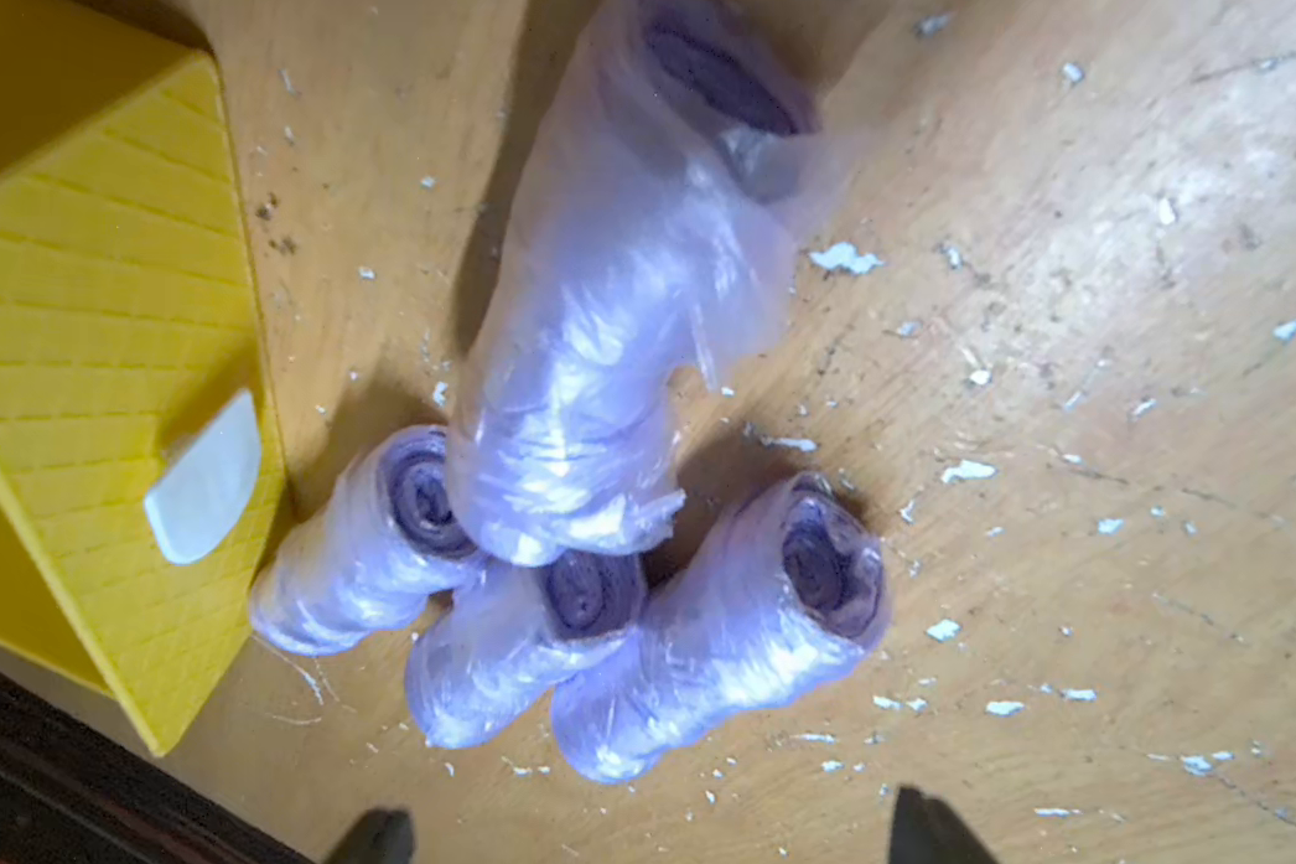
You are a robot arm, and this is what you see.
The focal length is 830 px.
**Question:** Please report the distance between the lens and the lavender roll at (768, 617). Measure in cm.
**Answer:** 15.8

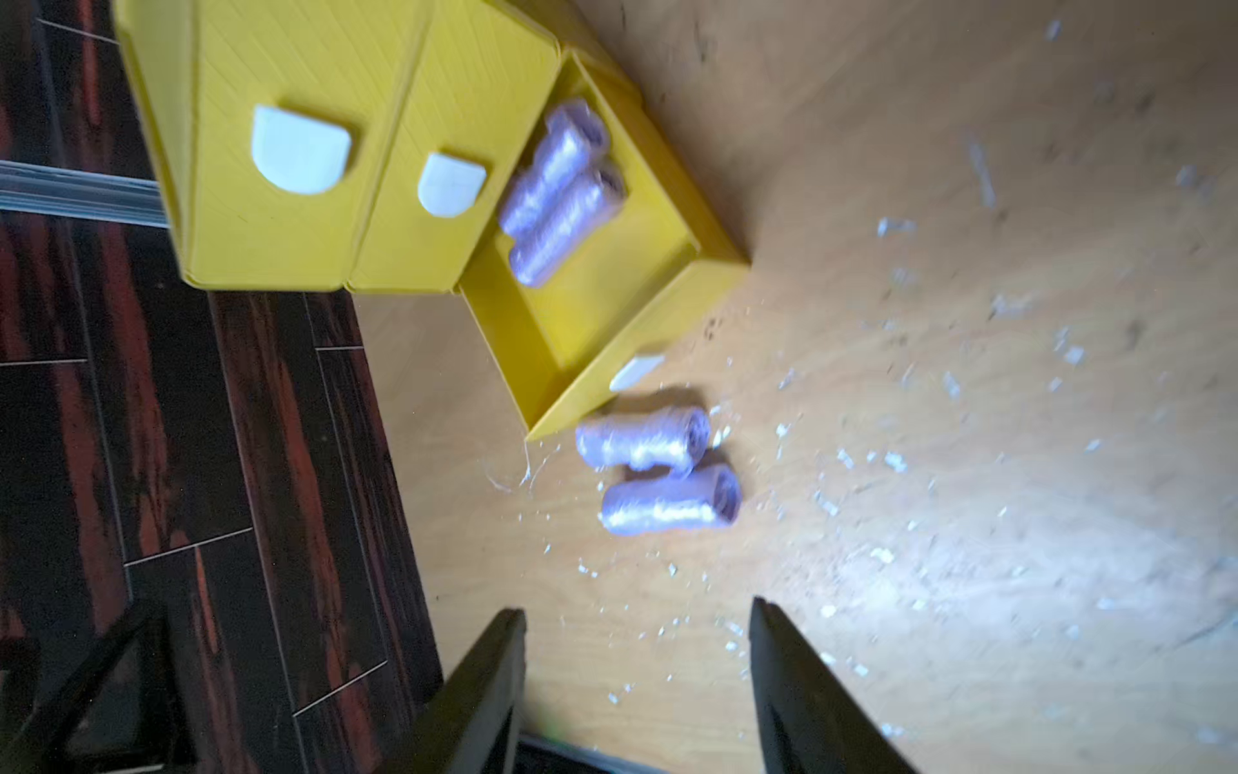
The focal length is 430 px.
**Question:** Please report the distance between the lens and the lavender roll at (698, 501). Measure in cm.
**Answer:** 27.0

